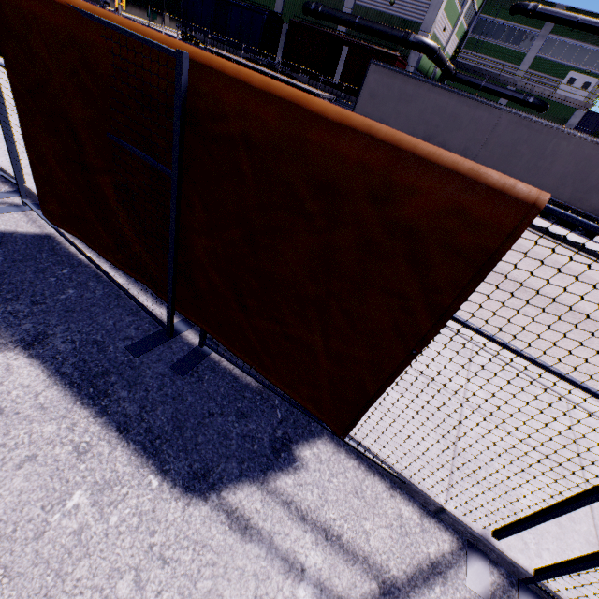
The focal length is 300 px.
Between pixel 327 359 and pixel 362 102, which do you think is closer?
pixel 327 359

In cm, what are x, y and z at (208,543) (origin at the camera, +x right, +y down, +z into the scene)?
(-57, 153, 188)

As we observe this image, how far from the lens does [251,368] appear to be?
275cm

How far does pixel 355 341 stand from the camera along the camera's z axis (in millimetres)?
1918

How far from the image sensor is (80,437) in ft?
6.91

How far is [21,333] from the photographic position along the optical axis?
2557 mm

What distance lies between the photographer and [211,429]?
2.41 meters

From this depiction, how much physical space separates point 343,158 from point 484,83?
47.9 metres

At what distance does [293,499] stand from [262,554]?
1.25ft

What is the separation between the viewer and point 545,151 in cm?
1434

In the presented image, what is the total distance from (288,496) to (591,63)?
51904 mm

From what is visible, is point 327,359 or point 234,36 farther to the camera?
point 234,36

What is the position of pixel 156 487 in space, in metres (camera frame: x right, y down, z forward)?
(-0.96, 1.26, 2.02)

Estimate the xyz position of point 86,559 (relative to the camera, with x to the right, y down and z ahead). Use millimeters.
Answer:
(-1189, 1450, 1672)

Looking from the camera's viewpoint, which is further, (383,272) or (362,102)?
(362,102)

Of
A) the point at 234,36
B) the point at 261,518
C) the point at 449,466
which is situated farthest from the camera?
the point at 234,36

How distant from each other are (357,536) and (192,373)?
1.82m

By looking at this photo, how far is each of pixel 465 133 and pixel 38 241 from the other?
18815 millimetres

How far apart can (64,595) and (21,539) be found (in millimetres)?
396

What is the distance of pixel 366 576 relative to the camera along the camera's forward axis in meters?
1.98

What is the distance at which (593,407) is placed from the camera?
3.87 meters

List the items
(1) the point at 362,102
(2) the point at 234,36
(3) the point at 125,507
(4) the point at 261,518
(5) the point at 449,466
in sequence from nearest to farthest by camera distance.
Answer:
(3) the point at 125,507 < (4) the point at 261,518 < (5) the point at 449,466 < (1) the point at 362,102 < (2) the point at 234,36

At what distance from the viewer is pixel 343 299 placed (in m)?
1.84
